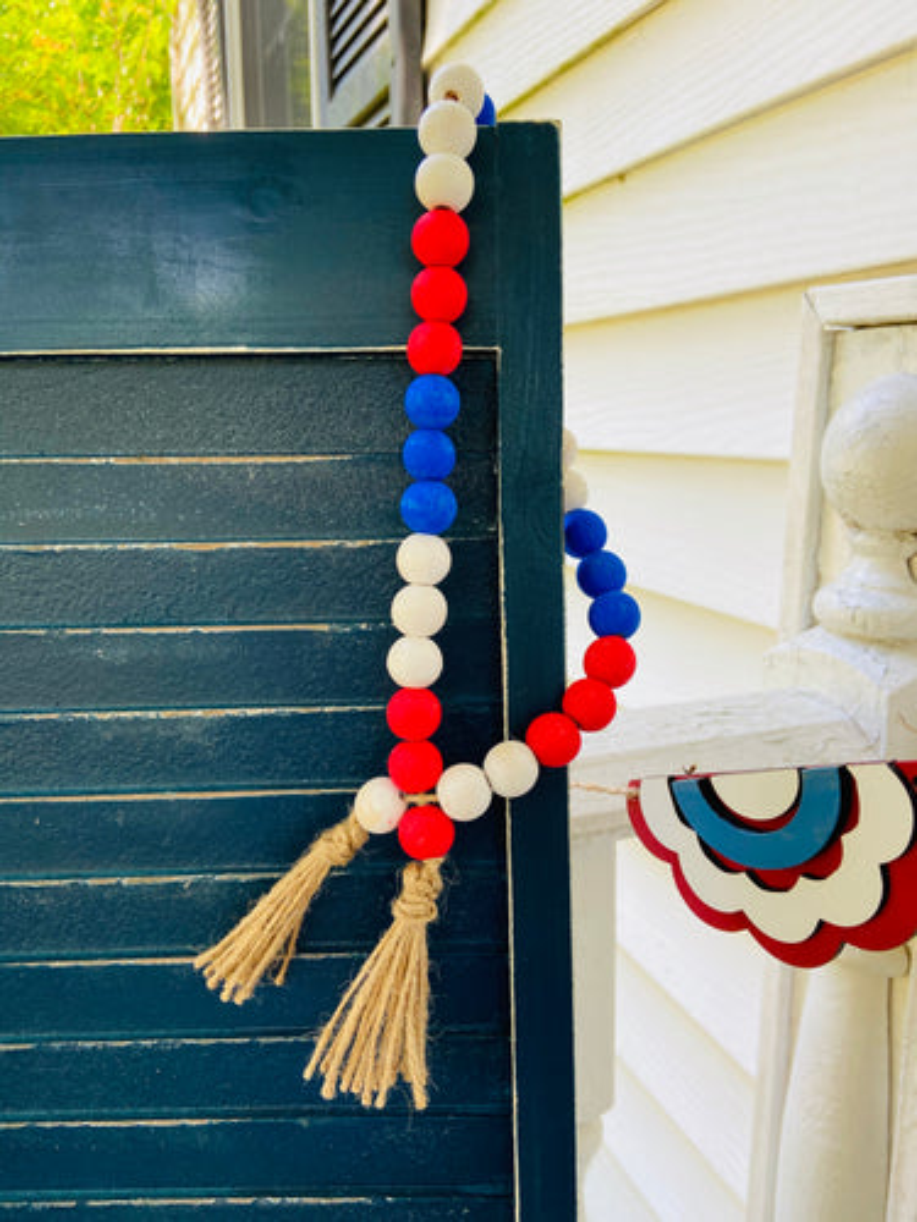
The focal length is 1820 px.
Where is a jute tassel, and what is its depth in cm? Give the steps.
Position in the image: (385, 1005)
Edges: (360, 1101), (431, 861)
Apparent size = √((431 − 360)² + (1101 − 861)²) = 250 px
Physical size ≈ 8.9 cm
Distance = focal length × physical size / apparent size = 1820 × 8.9 / 250 = 64.8 cm
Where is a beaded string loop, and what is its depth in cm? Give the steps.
Position in the image: (436, 519)
Edges: (451, 72), (480, 812)
Apparent size = √((480 − 451)² + (812 − 72)²) = 741 px
Physical size ≈ 25.8 cm
Distance = focal length × physical size / apparent size = 1820 × 25.8 / 741 = 63.4 cm
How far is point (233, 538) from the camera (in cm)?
64.4
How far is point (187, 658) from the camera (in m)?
0.650
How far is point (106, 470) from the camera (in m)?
0.642
